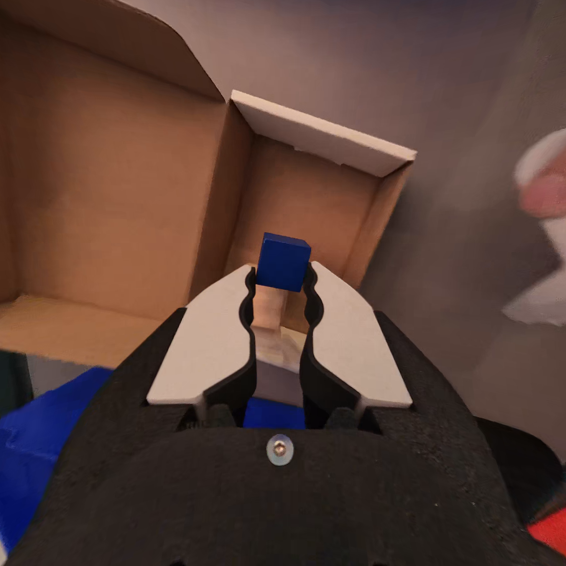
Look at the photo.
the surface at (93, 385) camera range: 22.9 centimeters.
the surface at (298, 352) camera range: 18.8 centimeters.
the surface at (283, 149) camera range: 17.9 centimeters.
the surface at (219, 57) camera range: 16.9 centimeters.
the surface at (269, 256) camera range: 12.2 centimeters.
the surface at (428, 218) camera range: 18.0 centimeters.
